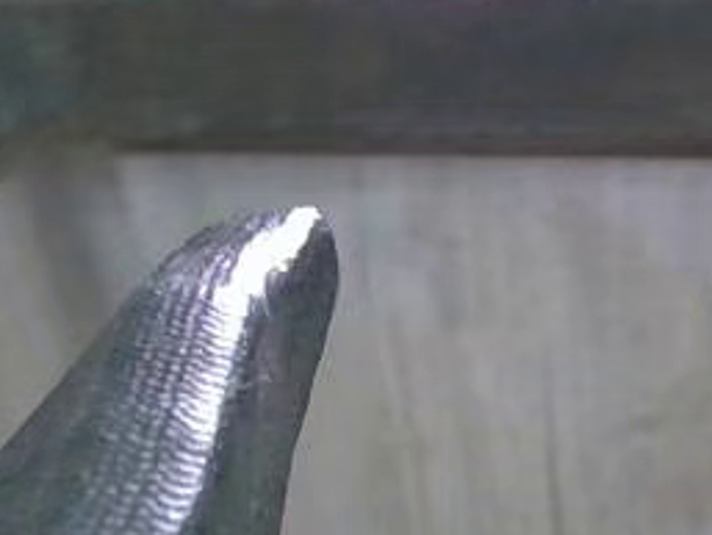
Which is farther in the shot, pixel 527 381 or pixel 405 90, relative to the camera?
pixel 527 381

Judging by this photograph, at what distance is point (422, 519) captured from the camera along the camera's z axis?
0.639 metres

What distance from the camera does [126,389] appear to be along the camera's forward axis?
72 mm

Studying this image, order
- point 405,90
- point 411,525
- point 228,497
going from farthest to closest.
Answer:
point 411,525 > point 405,90 > point 228,497

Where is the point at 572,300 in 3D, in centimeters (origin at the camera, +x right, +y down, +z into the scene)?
(10.0, 1.5, 51.8)

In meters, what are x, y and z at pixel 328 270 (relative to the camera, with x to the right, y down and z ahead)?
(-0.002, 0.000, 0.107)

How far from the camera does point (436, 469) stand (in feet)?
2.014

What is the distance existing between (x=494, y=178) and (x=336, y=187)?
78 mm

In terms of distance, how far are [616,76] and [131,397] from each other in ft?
1.238

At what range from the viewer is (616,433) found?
556mm

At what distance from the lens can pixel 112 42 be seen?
499mm

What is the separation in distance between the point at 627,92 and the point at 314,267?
0.348m

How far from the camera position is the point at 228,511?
0.069 meters

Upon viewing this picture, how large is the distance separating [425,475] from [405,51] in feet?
0.860

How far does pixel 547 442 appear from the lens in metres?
0.574

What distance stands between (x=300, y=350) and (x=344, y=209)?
438 millimetres

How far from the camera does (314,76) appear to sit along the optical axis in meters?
0.470

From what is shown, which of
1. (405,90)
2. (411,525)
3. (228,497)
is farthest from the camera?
(411,525)

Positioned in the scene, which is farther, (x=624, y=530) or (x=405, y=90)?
(x=624, y=530)

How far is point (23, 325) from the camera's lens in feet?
1.868

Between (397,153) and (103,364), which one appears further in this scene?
(397,153)

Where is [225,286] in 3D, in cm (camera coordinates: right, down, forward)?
(-0.9, 0.1, 8.3)

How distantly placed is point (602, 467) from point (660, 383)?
0.214ft
